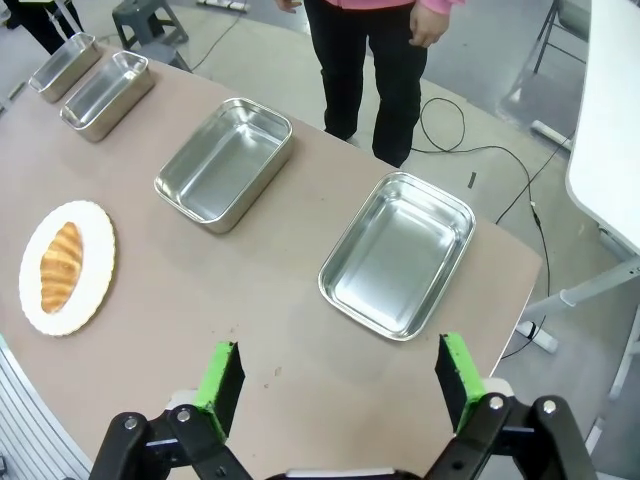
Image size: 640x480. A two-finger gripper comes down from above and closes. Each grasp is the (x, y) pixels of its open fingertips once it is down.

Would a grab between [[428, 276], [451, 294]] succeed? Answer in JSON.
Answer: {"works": true}

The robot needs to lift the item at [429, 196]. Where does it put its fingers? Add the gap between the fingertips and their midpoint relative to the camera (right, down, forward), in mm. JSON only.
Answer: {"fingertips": [[343, 209], [387, 223]], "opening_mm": 57, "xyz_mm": [55, -38, 440]}

